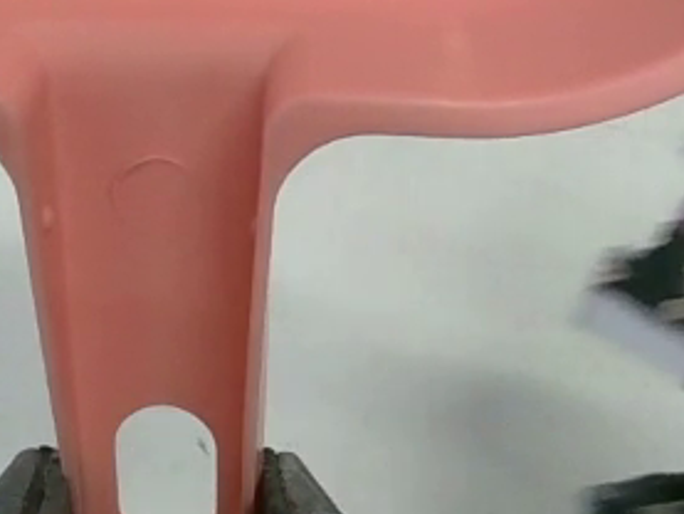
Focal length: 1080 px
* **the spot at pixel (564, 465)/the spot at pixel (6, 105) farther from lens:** the spot at pixel (564, 465)
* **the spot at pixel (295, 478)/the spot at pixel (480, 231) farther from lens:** the spot at pixel (480, 231)
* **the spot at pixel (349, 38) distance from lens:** 11 cm
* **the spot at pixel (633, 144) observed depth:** 49 cm
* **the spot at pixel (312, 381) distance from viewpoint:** 43 cm
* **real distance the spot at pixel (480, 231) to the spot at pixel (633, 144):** 8 cm
